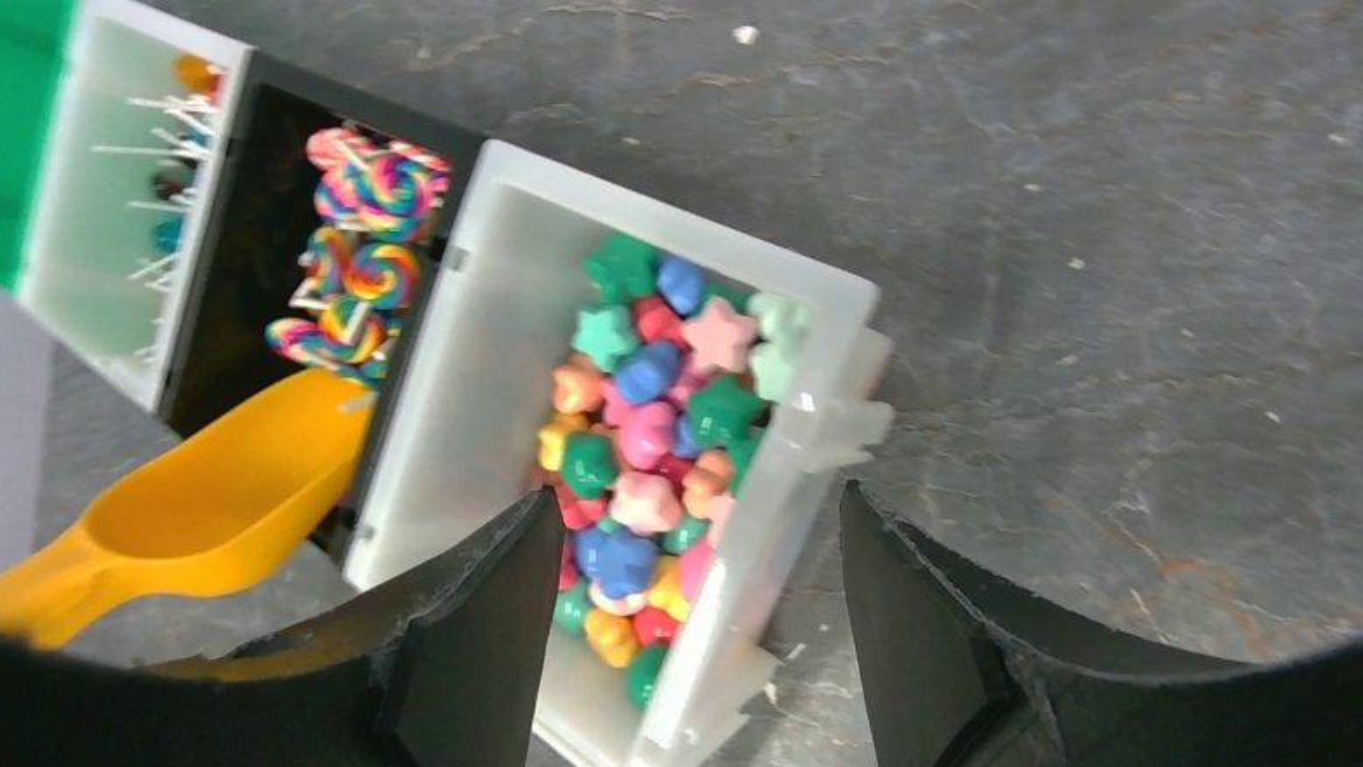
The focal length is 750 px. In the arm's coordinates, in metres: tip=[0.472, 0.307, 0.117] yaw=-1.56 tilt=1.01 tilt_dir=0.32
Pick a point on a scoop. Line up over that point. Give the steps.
Scoop: pixel (197, 526)
Where the gripper would land: (751, 498)
Gap right in the picture: about -0.194 m
Gap up in the picture: about -0.013 m
Picture right, in the arm's axes = (cos(yaw), sin(yaw)) = (cos(-1.56), sin(-1.56)) = (0.011, -1.000)
Picture up, in the arm's axes = (-sin(yaw), cos(yaw)) = (1.000, 0.011)
Move = gap right * picture right + gap up * picture up = -0.194 * (0.011, -1.000) + (-0.013) * (1.000, 0.011) = (-0.015, 0.194) m
Target = tip + move = (0.472, 0.307) + (-0.015, 0.194) = (0.457, 0.501) m
Distance to move = sqrt((-0.015)^2 + 0.194^2) = 0.195 m
Lined up to begin with (within 0.02 m)? 0.195 >= 0.02, so no
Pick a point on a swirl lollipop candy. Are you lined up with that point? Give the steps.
Swirl lollipop candy: pixel (381, 279)
Where the gripper would land: (751, 498)
Gap right in the picture: about -0.152 m
Gap up in the picture: about 0.074 m
Picture right, in the arm's axes = (cos(yaw), sin(yaw)) = (cos(-1.56), sin(-1.56)) = (0.011, -1.000)
Picture up, in the arm's axes = (-sin(yaw), cos(yaw)) = (1.000, 0.011)
Move = gap right * picture right + gap up * picture up = -0.152 * (0.011, -1.000) + 0.074 * (1.000, 0.011) = (0.072, 0.153) m
Target = tip + move = (0.472, 0.307) + (0.072, 0.153) = (0.544, 0.460) m
Distance to move = sqrt(0.072^2 + 0.153^2) = 0.169 m
Lined up (within 0.02 m)? 0.169 >= 0.02, so no
